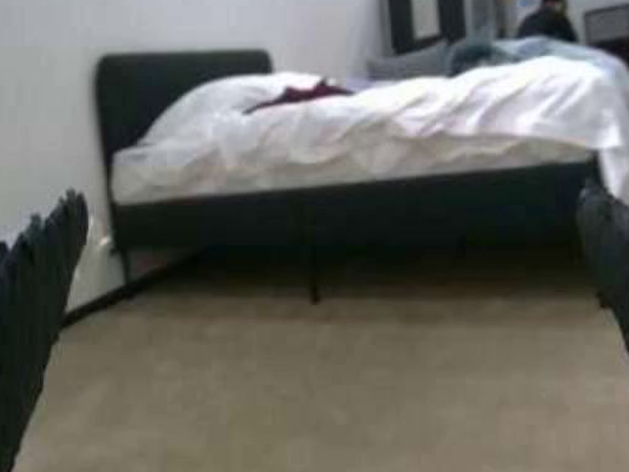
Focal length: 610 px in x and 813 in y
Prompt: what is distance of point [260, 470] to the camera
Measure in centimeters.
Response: It's 127.3 cm away.

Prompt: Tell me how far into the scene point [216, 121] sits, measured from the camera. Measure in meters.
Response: Somewhere near 2.419 m.

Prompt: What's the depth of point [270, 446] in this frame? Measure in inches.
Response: 53.1 in.

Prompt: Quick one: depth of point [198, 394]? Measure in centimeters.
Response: Roughly 166.7 cm.

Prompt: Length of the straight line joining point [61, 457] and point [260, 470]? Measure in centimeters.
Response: They're about 53.0 cm apart.

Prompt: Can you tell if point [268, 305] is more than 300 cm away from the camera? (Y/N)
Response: N.

